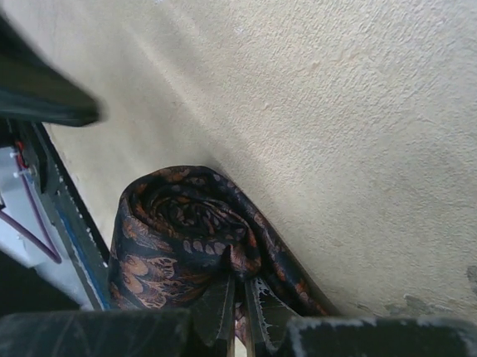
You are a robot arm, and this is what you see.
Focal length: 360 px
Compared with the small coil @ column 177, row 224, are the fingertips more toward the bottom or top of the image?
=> bottom
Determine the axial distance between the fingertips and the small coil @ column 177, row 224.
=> 5 millimeters
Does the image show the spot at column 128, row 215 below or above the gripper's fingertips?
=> above
